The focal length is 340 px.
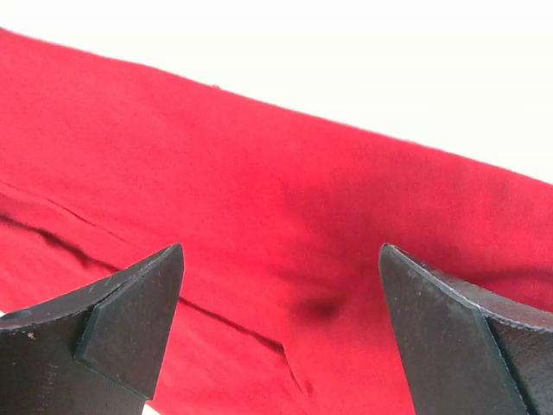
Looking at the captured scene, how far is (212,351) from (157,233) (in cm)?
9.5

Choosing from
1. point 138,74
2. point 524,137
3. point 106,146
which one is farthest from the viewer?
point 106,146

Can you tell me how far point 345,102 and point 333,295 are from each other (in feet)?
0.367

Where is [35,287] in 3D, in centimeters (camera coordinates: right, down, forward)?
(-22.4, 6.7, 30.4)

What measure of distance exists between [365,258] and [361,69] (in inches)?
4.04

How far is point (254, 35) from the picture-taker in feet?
0.625

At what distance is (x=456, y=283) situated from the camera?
3.82 inches

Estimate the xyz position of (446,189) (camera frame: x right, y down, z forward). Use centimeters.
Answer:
(8.4, -1.2, 17.4)

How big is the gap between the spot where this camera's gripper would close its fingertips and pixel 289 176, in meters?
0.065

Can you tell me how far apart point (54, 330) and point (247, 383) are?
205 mm

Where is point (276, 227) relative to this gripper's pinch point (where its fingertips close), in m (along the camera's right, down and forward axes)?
(-0.003, -0.009, 0.061)

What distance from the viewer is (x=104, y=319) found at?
0.084m

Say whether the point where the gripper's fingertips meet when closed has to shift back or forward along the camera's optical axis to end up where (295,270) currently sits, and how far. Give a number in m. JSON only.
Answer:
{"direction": "forward", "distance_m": 0.063}

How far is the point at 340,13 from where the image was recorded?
0.173 metres

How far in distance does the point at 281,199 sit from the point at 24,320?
15.0 centimetres

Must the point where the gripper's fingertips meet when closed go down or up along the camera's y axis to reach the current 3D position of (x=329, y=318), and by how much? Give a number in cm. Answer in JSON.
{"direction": "down", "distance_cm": 4.8}

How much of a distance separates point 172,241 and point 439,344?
0.190 metres

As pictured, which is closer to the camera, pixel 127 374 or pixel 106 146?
pixel 127 374

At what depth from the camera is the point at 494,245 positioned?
0.562ft

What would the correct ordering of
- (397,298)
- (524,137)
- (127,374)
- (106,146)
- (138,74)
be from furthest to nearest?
(106,146), (138,74), (524,137), (397,298), (127,374)

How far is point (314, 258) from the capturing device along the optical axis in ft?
0.677

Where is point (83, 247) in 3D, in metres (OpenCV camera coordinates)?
(-0.162, 0.028, 0.272)

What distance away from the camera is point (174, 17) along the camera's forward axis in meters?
0.204

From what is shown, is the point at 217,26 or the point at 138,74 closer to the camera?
the point at 217,26

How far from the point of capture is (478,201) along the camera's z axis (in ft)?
0.558

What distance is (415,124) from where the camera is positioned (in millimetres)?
173
